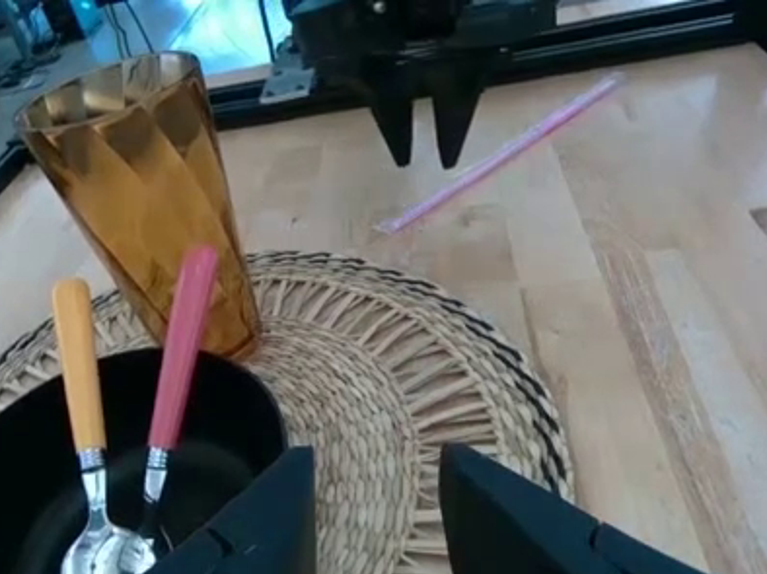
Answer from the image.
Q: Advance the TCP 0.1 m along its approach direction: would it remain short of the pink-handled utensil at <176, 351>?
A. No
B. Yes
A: B. Yes
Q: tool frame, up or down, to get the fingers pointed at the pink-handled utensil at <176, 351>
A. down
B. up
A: A. down
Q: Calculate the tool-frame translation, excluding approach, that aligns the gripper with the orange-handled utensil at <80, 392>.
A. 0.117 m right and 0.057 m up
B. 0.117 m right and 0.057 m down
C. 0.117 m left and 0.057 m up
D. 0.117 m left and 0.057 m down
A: D. 0.117 m left and 0.057 m down
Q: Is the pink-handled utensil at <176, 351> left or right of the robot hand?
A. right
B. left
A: B. left
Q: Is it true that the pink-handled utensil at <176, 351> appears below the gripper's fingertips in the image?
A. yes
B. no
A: B. no
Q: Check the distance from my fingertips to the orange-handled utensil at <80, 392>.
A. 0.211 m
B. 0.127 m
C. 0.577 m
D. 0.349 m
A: A. 0.211 m
